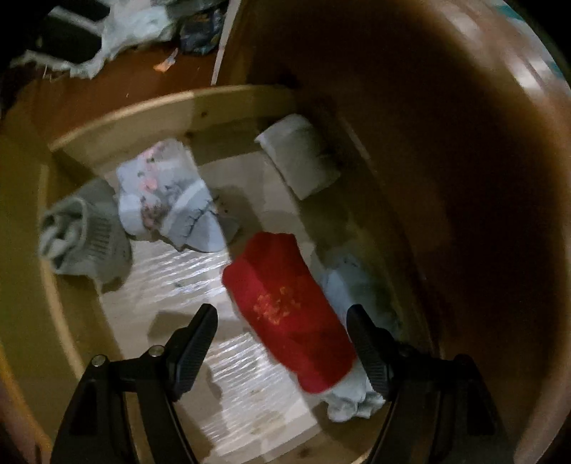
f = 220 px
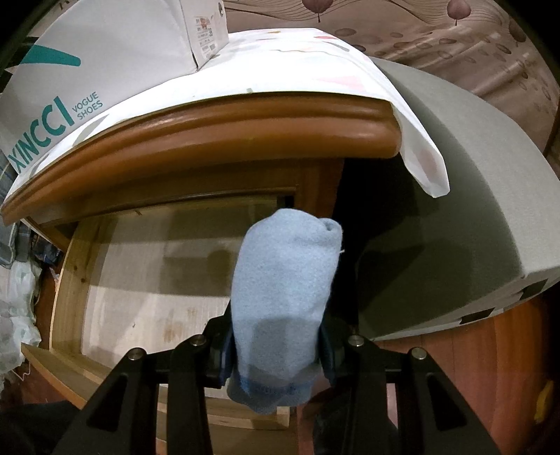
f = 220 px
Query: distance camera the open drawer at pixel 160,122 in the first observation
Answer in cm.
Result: Depth: 15.5 cm.
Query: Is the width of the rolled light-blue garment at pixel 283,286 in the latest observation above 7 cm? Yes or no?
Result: no
